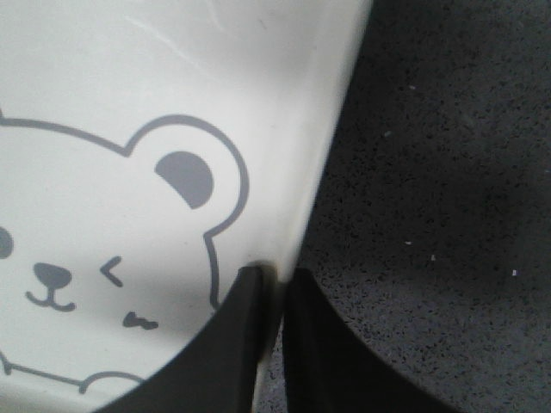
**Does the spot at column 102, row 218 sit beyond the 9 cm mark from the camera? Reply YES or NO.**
YES

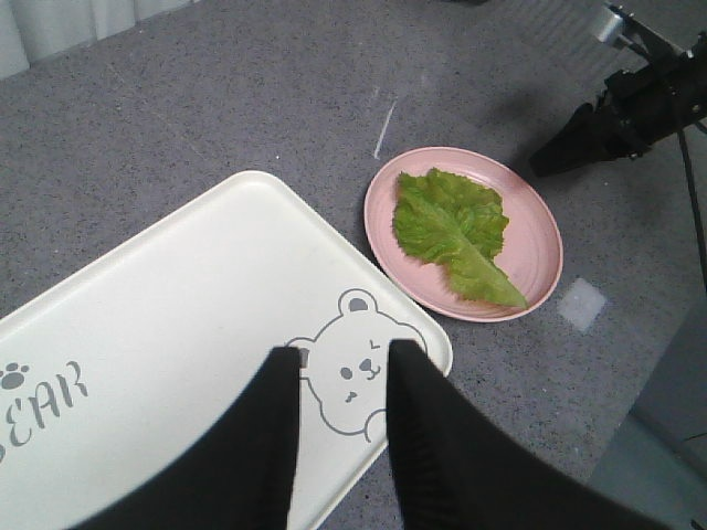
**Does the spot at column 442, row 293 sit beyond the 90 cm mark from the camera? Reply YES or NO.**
NO

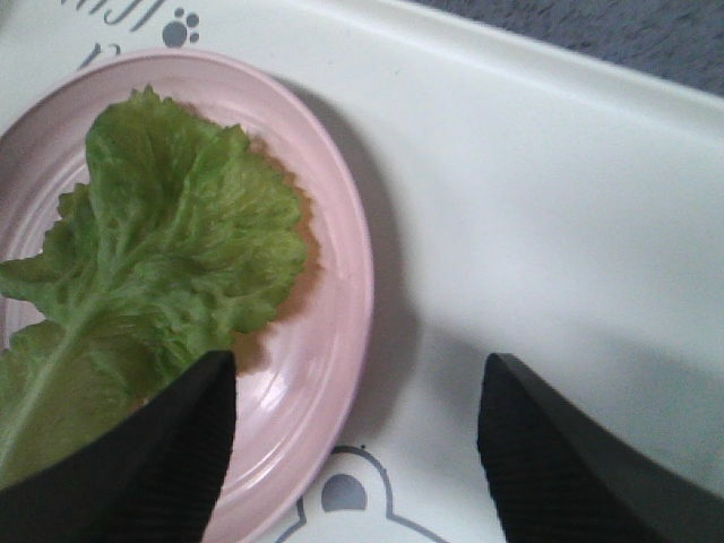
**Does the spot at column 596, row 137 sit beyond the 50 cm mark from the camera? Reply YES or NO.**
NO

